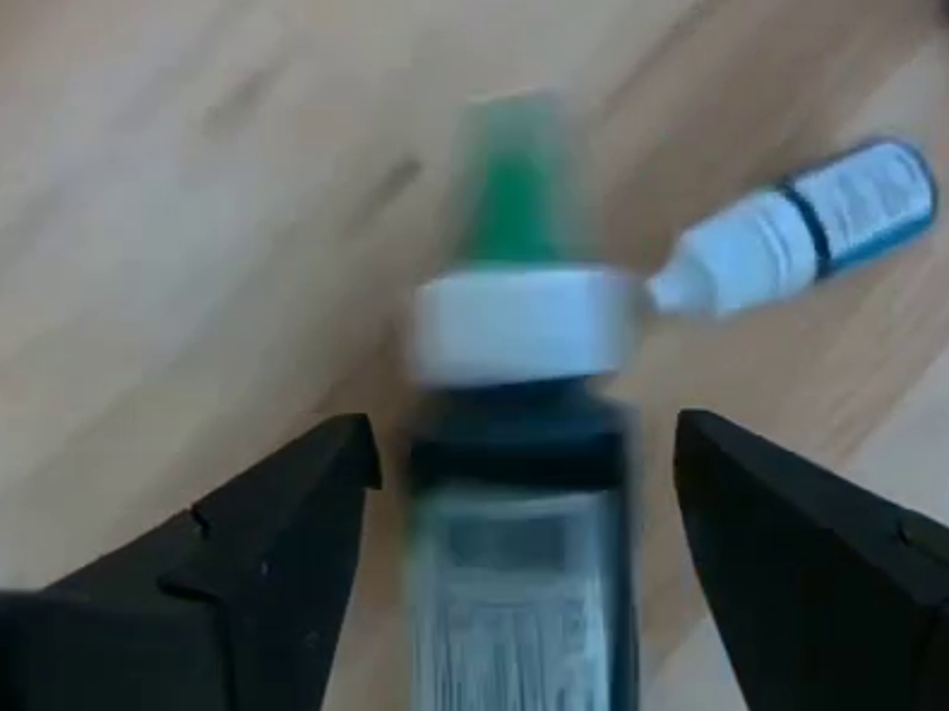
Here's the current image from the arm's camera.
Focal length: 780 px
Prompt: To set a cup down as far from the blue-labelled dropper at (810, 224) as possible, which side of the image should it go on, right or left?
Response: Left

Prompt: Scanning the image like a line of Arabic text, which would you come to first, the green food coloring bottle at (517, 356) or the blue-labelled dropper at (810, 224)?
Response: The blue-labelled dropper

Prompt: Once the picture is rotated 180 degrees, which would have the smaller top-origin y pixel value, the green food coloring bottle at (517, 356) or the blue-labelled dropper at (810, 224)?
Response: The green food coloring bottle

